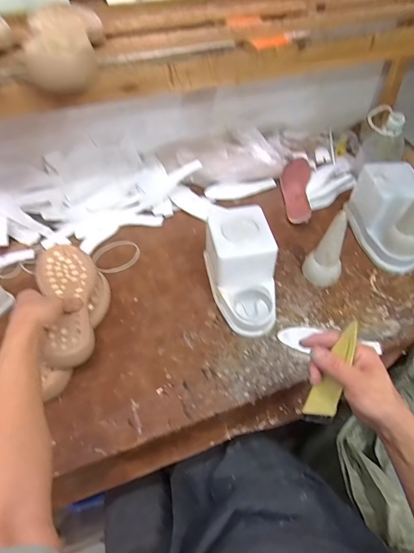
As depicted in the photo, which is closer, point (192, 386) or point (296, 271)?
point (192, 386)

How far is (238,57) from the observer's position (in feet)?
1.626

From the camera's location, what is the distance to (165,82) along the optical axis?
483mm

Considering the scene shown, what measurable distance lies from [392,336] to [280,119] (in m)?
0.647

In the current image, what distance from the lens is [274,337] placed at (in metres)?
0.593

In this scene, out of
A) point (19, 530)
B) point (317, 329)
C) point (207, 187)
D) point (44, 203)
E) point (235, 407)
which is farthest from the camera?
point (207, 187)

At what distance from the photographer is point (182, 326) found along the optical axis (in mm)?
608

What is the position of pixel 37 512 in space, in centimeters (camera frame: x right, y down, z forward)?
(-15.5, 21.7, 32.6)

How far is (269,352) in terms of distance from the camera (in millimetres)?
581

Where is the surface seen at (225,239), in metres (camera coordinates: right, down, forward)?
(0.030, -0.061, 0.589)

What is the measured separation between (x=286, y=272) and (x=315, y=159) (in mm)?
395

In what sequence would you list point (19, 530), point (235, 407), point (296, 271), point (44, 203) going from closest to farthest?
point (19, 530)
point (235, 407)
point (296, 271)
point (44, 203)

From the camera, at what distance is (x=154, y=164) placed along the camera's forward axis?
84.6 cm

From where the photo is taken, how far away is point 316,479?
567 millimetres

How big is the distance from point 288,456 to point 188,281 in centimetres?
35.9

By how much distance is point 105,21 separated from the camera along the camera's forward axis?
56.6 centimetres

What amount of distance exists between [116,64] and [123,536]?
696 millimetres

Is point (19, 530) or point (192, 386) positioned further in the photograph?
point (192, 386)

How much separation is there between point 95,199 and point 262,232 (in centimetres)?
40.0

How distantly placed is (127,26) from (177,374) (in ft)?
1.779

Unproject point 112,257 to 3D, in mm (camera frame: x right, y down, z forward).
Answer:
(-183, -36, 698)

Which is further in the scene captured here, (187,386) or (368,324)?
(368,324)

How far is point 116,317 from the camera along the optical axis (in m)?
0.625
